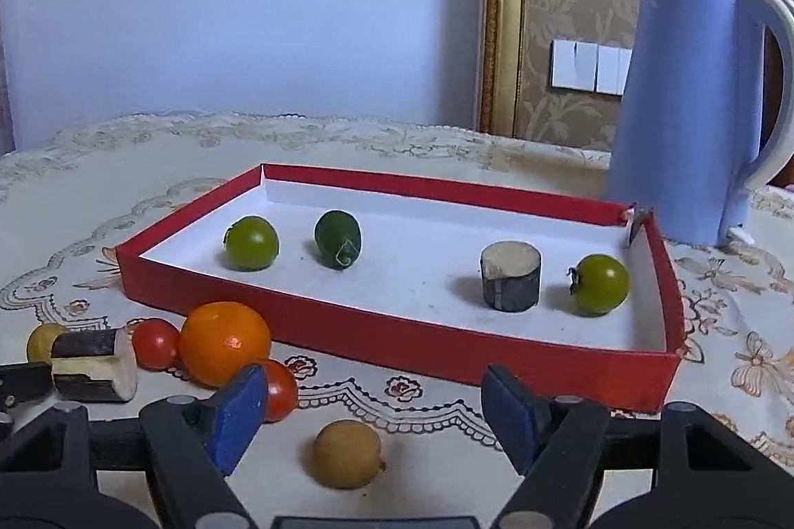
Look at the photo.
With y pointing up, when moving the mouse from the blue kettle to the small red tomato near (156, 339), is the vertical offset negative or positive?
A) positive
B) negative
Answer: B
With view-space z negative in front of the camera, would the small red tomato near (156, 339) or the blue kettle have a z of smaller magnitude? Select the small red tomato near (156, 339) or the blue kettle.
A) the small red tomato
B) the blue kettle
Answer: A
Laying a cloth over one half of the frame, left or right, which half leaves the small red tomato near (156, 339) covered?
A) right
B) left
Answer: B
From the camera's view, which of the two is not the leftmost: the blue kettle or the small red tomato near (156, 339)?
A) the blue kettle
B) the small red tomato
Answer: A
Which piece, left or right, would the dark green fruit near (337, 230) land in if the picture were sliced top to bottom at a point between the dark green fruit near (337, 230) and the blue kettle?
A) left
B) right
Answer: A
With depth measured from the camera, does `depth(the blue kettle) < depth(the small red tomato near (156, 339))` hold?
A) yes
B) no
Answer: B
